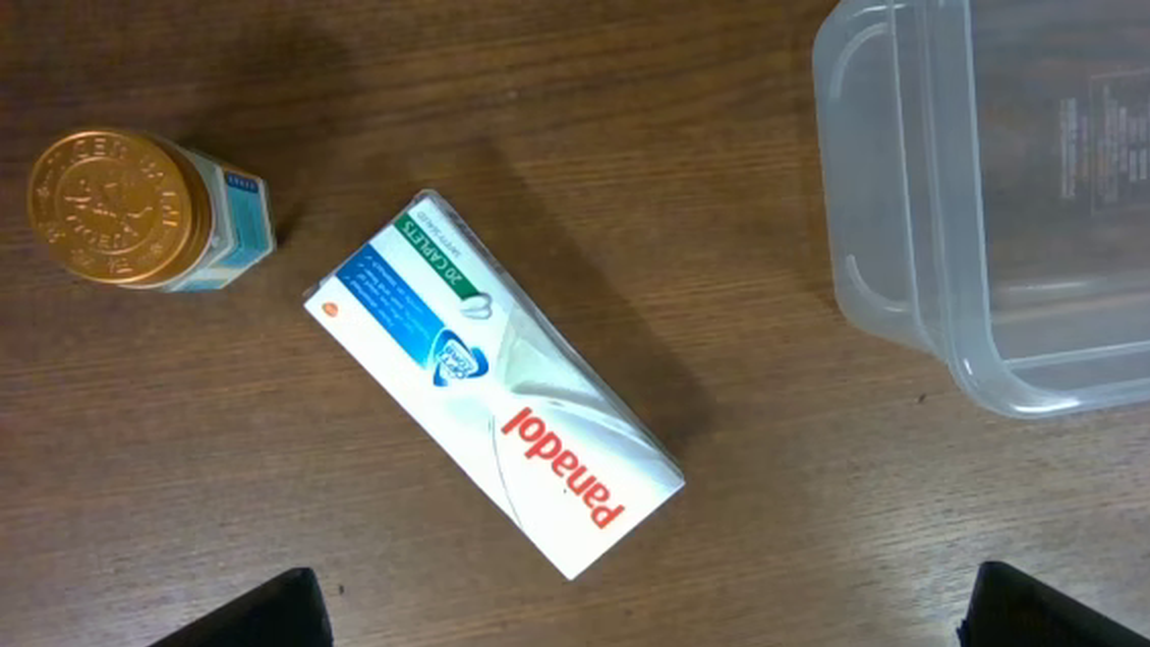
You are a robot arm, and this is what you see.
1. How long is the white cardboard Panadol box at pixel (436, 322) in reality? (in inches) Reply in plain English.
The length of the white cardboard Panadol box at pixel (436, 322) is about 4.7 inches.
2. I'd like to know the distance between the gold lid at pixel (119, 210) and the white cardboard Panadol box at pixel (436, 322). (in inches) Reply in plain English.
A straight line from the gold lid at pixel (119, 210) to the white cardboard Panadol box at pixel (436, 322) would be 3.2 inches long.
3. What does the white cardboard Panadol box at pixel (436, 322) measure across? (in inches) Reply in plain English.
The physical width of the white cardboard Panadol box at pixel (436, 322) comes out to 2.0 inches.
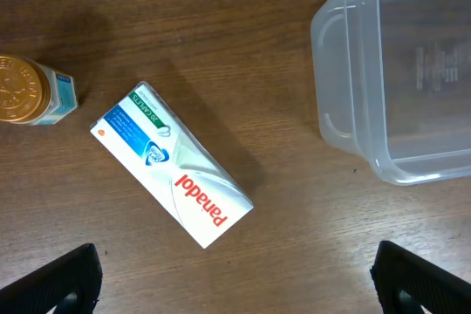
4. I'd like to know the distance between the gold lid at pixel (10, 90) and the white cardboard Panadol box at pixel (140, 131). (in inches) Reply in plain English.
A straight line from the gold lid at pixel (10, 90) to the white cardboard Panadol box at pixel (140, 131) would be 3.0 inches long.
